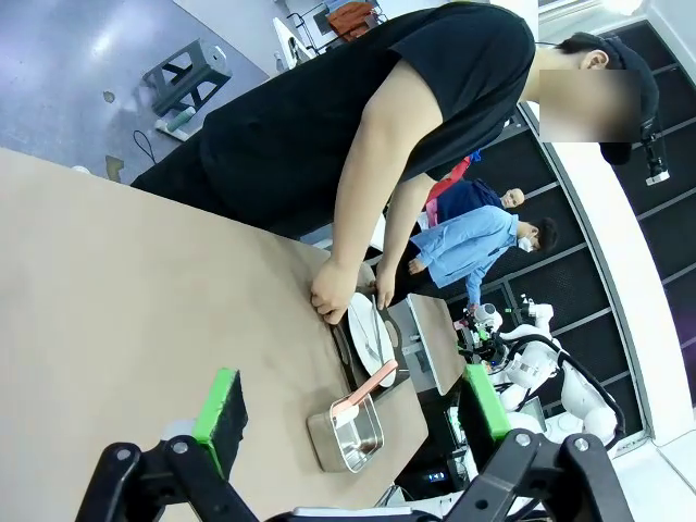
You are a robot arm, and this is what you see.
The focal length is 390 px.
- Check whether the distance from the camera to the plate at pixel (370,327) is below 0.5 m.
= Nope
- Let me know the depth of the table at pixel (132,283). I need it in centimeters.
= 42.2
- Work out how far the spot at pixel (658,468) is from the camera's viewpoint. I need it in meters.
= 1.714
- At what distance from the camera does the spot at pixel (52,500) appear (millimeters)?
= 225
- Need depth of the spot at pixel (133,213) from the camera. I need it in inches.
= 18.1
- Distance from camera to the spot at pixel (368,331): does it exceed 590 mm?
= Yep
